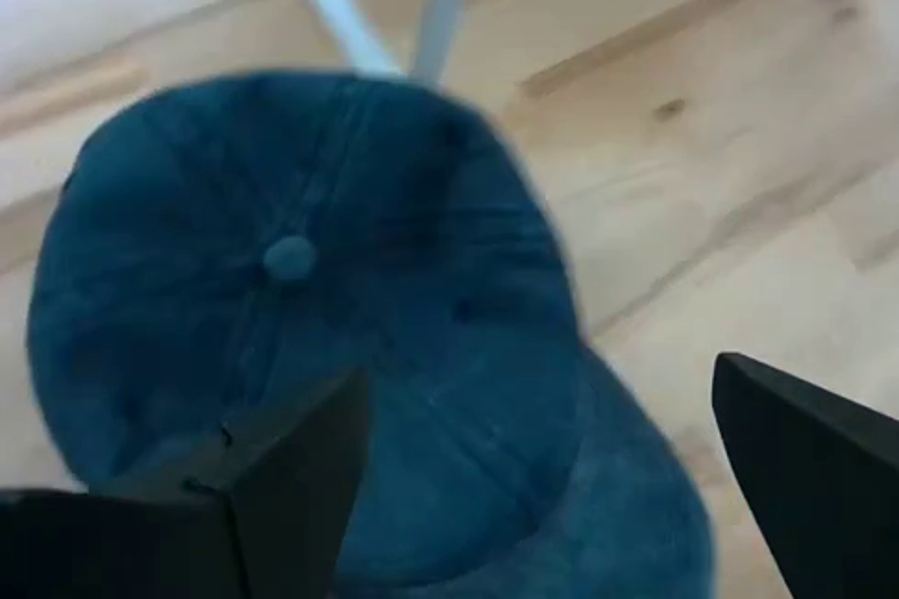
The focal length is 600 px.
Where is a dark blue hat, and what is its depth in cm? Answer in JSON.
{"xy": [298, 235], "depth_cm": 21.5}
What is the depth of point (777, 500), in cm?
8.6
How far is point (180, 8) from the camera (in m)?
0.265
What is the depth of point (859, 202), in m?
0.329
